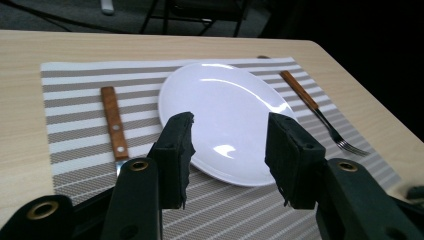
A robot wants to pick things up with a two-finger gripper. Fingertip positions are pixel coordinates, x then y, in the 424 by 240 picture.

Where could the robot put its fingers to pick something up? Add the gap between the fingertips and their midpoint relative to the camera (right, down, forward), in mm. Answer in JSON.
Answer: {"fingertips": [[95, 124], [131, 119]], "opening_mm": 37, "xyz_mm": [-109, 2, 240]}

